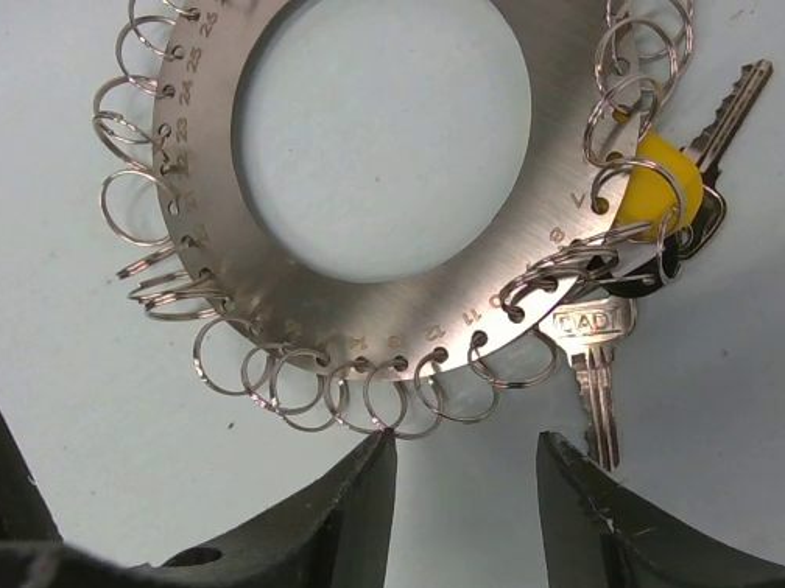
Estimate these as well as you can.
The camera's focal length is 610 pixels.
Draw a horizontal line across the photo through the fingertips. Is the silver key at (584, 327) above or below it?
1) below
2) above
2)
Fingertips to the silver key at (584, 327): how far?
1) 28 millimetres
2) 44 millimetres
2)
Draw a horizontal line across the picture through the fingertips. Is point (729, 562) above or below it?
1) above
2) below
2)
